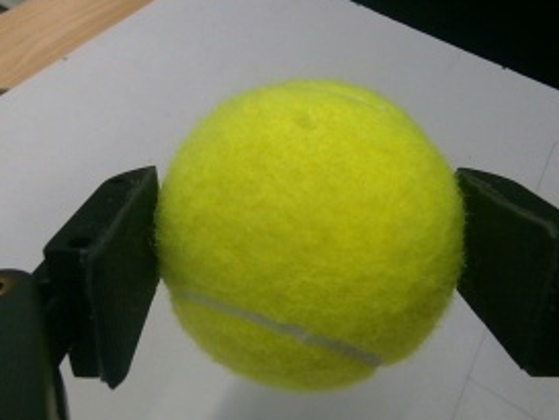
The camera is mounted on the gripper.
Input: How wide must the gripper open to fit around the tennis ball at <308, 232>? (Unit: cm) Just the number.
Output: 6.7
